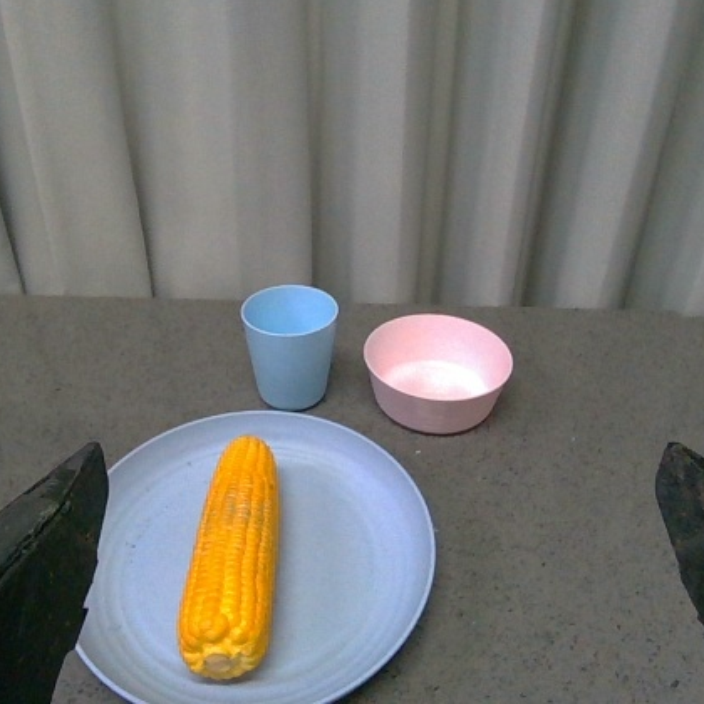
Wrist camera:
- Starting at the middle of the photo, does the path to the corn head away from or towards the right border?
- away from
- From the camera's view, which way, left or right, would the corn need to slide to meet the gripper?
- right
